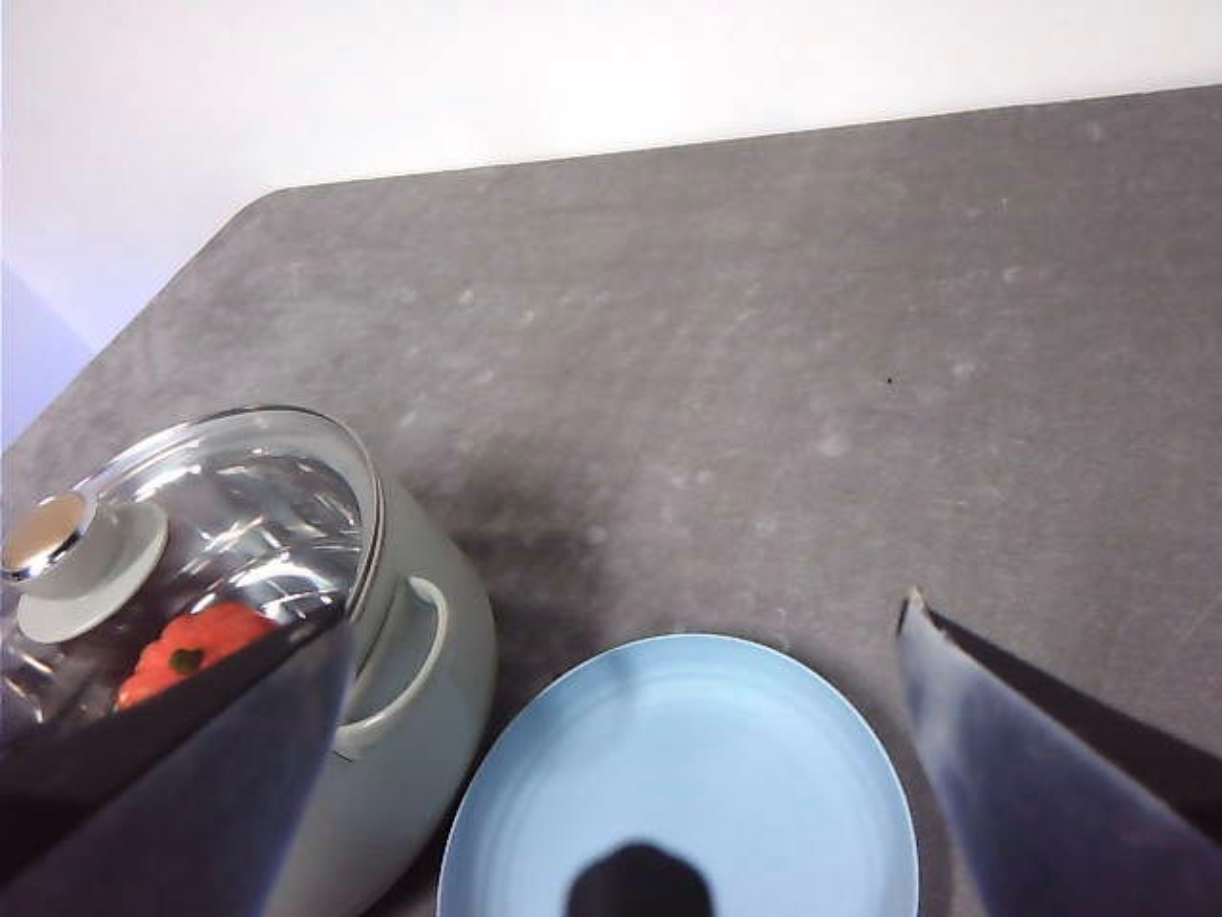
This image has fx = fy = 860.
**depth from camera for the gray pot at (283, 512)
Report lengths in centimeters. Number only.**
47.0

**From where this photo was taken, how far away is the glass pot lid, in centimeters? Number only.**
47.1

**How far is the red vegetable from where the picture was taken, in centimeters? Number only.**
39.7

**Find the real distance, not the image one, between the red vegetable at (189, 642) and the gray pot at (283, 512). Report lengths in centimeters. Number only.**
9.3

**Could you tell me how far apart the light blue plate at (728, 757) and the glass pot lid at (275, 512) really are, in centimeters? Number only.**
27.2

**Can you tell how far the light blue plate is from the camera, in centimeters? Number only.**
39.1

